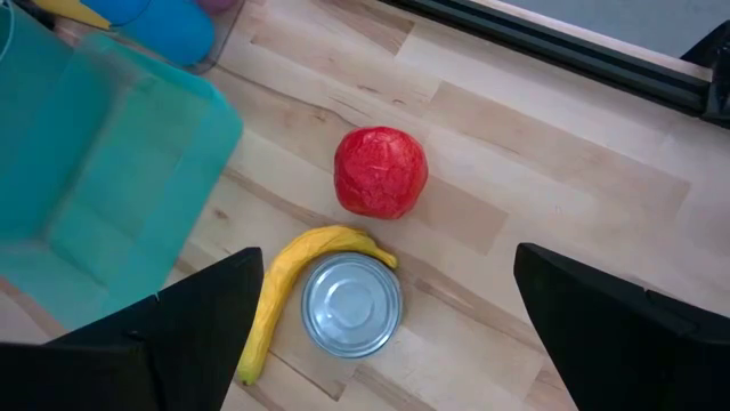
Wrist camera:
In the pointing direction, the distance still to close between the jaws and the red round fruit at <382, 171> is 0.173 m.
